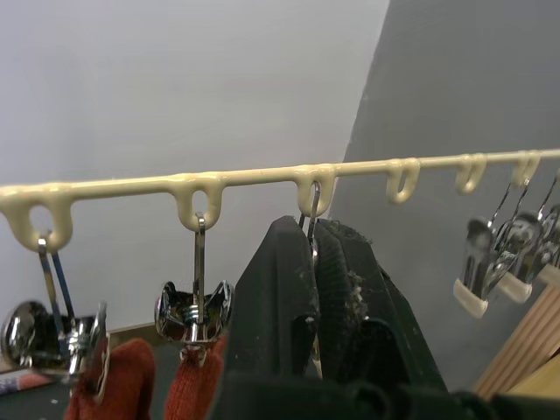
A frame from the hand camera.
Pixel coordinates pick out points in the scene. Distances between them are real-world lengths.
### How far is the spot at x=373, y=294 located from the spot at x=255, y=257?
I get 3.0cm.

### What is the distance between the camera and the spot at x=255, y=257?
That's 8.3cm.

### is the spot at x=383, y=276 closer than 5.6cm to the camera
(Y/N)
N

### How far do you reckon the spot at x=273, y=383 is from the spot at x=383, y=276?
About 3.5cm, straight-line.

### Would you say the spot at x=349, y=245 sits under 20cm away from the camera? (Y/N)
Y

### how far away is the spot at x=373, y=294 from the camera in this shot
Looks like 6.6cm.

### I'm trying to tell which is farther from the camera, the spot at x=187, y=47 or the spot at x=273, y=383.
The spot at x=187, y=47 is the more distant one.

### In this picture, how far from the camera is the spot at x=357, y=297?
It's roughly 6.6cm from the lens.

